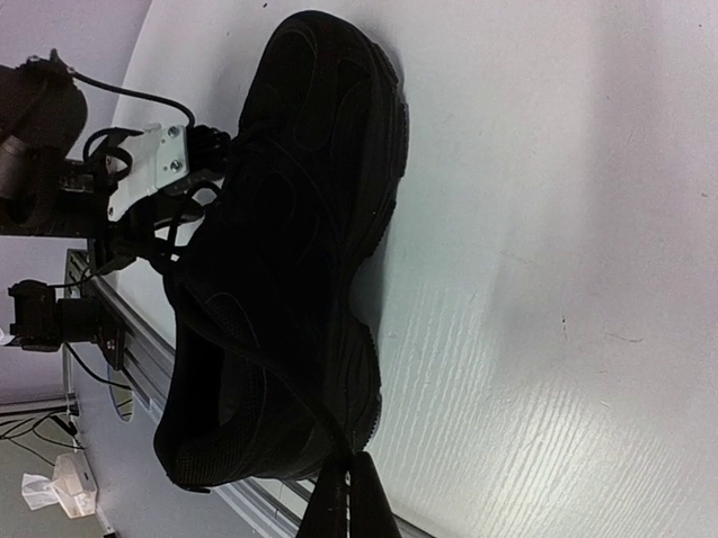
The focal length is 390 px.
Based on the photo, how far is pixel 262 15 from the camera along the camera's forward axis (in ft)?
0.997

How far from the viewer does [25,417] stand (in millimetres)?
512

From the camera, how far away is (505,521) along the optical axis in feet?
0.556

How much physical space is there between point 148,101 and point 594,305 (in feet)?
1.788

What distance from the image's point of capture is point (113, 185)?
0.746ft

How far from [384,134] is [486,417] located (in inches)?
6.18

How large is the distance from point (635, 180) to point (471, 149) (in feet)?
0.280

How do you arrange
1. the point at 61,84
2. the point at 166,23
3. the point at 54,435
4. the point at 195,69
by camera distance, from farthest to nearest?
the point at 54,435 → the point at 166,23 → the point at 195,69 → the point at 61,84

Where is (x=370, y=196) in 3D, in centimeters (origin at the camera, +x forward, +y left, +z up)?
(20.0, -0.6, 3.8)

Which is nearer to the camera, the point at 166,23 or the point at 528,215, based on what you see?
the point at 528,215

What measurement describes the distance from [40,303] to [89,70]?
15.91 inches

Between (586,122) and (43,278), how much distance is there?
0.772 m

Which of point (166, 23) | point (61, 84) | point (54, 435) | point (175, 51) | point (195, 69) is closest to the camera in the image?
point (61, 84)

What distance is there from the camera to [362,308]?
0.750ft

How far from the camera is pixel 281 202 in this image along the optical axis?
0.166 meters

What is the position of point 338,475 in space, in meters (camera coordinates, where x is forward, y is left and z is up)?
(0.079, 0.004, -0.047)

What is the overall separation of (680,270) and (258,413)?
0.644 ft

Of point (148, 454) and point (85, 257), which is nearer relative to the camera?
point (148, 454)

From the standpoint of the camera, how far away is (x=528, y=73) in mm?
173

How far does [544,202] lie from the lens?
0.556 ft

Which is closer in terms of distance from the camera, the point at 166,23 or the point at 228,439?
the point at 228,439

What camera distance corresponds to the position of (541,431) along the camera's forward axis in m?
0.165

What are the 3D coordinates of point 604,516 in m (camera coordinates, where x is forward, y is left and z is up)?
(0.140, -0.123, -0.123)
